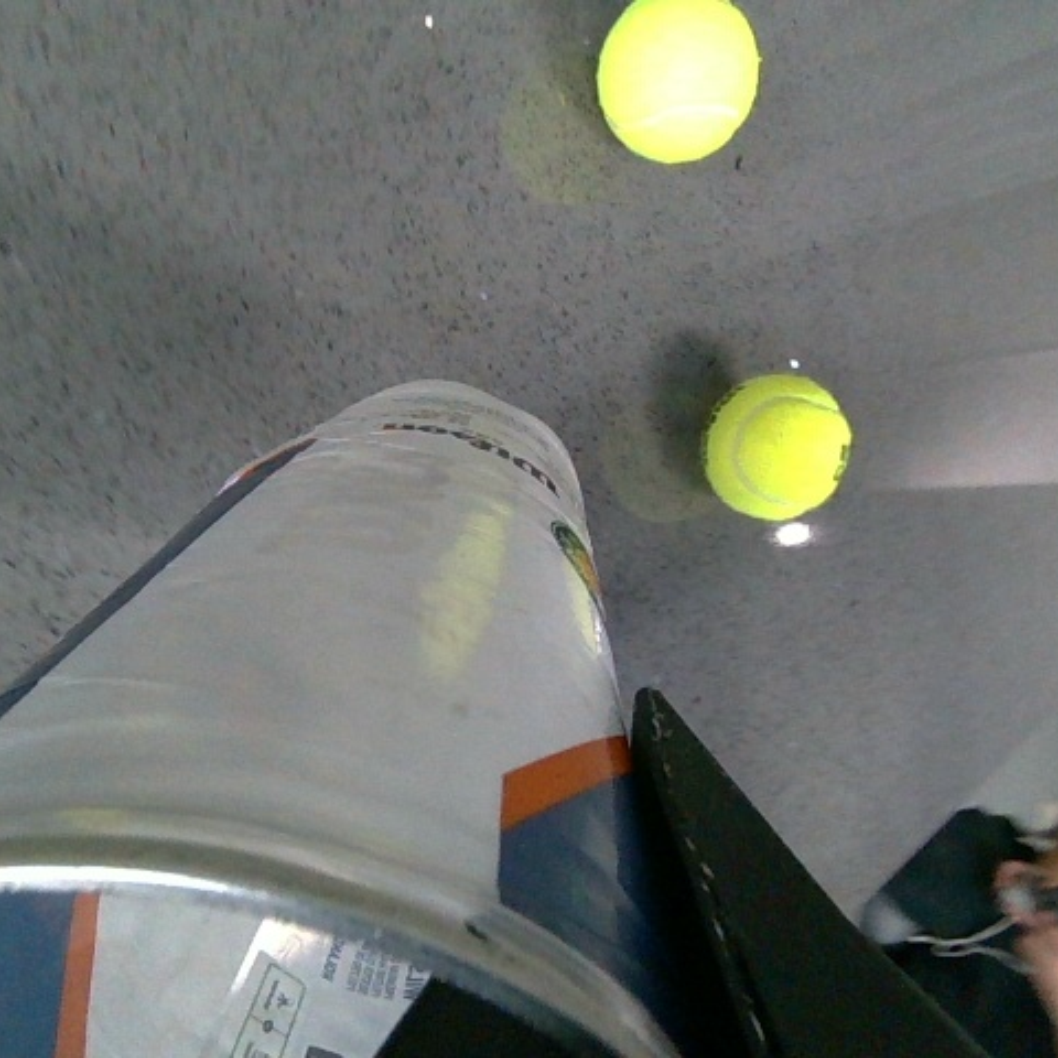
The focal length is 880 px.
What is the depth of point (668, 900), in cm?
7.3
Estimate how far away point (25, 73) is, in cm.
23.4
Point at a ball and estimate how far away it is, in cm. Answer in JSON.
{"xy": [682, 65], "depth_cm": 33.4}
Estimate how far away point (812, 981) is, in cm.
6.0
